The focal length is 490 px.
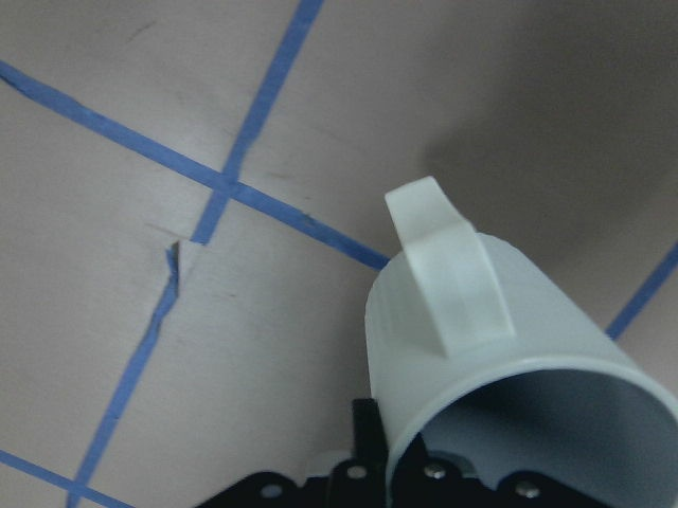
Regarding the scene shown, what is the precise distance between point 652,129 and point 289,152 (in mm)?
199

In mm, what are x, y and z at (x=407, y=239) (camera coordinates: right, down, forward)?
(17, -4, 133)

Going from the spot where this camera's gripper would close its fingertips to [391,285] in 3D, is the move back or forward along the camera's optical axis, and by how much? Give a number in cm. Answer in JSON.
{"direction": "forward", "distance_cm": 2.0}

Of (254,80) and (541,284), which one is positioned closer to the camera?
(541,284)

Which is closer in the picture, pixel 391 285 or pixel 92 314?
pixel 391 285

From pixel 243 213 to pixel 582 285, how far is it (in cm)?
20.6

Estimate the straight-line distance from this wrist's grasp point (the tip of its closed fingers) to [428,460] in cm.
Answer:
4.5

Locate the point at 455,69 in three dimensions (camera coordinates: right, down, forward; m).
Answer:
(0.059, -0.097, 0.258)

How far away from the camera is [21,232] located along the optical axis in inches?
11.16

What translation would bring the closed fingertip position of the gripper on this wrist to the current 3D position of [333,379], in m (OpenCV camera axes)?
(-0.019, 0.023, 0.153)

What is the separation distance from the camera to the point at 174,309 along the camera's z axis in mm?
299

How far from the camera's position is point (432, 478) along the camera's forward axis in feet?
0.362

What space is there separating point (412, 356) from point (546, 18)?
0.206 metres

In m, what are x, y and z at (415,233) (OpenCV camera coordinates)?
(0.020, -0.005, 0.136)

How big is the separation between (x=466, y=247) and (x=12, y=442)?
35.1 cm

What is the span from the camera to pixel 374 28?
25.1 cm

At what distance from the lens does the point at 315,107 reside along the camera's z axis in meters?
0.263

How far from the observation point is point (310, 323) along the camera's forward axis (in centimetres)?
30.2

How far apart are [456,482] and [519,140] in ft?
0.682

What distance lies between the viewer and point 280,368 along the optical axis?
31.2cm

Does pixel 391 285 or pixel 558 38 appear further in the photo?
pixel 558 38

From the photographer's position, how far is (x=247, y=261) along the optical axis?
0.290 m

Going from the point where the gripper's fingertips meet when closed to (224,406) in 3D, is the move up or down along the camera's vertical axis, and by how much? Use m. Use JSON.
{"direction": "down", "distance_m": 0.042}

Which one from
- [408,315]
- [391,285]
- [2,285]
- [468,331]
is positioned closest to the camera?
[468,331]

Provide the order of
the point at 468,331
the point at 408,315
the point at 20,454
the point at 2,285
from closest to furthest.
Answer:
the point at 468,331 → the point at 408,315 → the point at 2,285 → the point at 20,454

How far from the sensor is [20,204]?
279 mm

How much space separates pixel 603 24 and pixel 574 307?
7.08 inches
